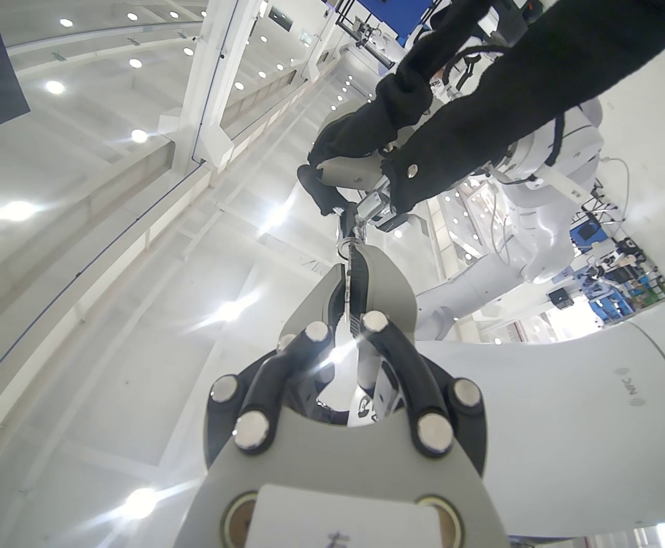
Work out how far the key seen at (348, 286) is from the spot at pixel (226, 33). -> around 4.24 m
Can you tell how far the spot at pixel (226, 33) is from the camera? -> around 2.96 m
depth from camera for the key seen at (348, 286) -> around 0.13 m
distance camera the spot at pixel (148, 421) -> around 2.36 m
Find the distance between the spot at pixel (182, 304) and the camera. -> around 3.10 m
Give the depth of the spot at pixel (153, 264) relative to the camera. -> around 3.20 m
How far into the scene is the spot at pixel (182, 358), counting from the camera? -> around 2.81 m
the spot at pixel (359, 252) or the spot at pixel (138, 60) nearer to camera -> the spot at pixel (359, 252)
